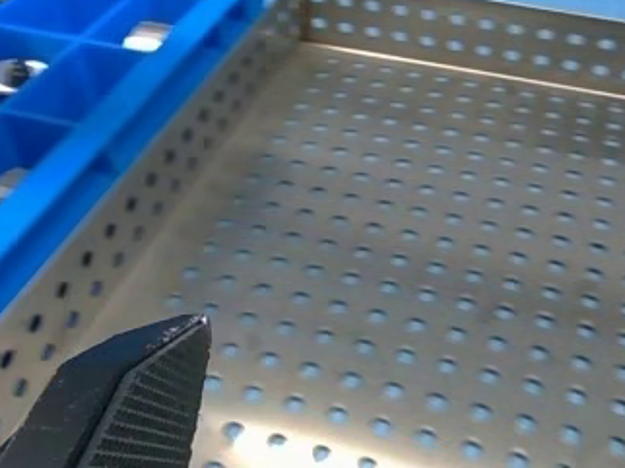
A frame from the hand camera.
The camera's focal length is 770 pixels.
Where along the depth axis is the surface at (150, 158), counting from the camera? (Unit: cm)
Around 32.2 centimetres

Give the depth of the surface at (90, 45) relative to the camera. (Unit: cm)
Around 37.6 centimetres

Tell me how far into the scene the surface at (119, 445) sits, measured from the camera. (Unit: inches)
Around 2.9 inches

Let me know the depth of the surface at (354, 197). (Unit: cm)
Around 36.3 centimetres

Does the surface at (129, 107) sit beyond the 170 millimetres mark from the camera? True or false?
True

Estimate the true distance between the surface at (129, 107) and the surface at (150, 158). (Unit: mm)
Around 23 millimetres

